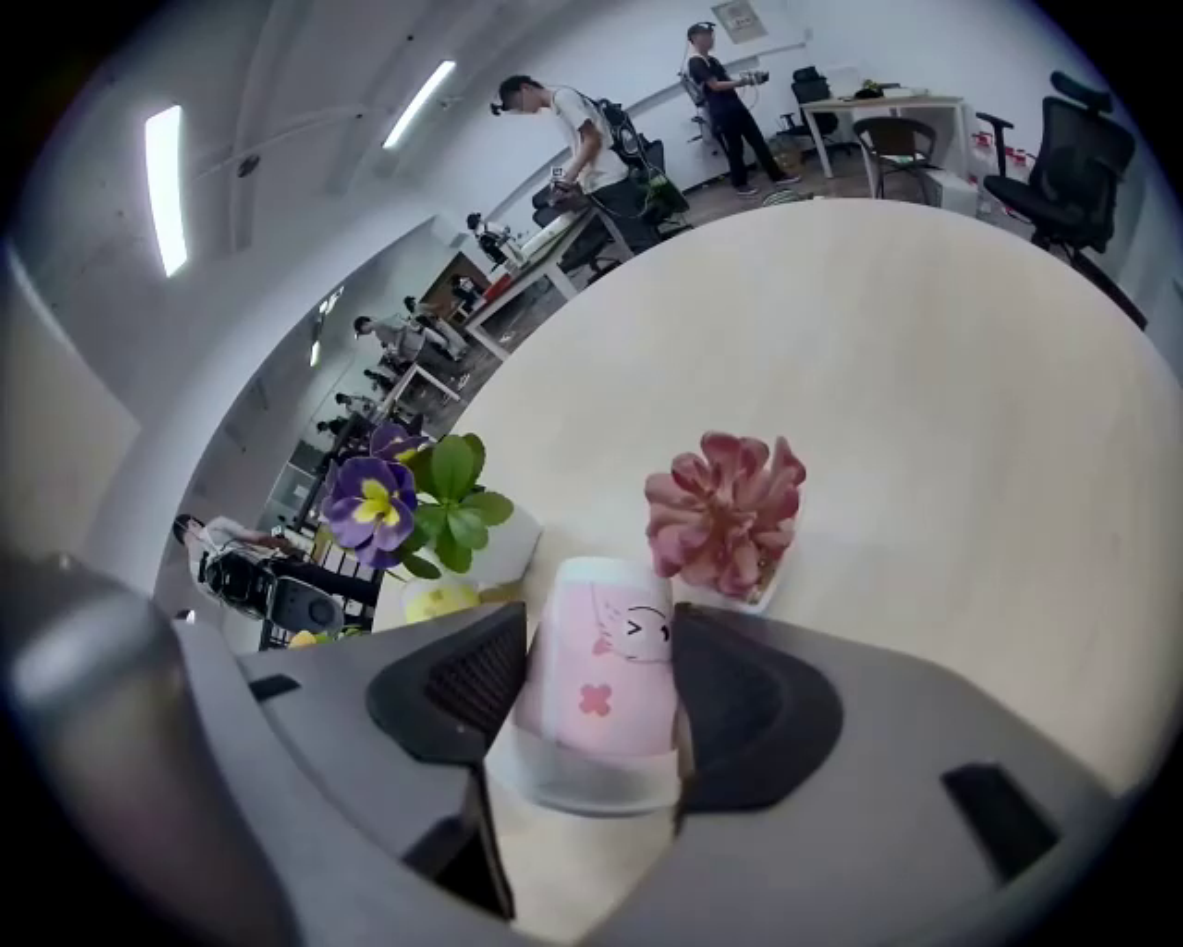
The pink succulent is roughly 5.1 cm across.
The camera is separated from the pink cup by 6.7 cm.
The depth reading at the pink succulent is 8.0 cm.
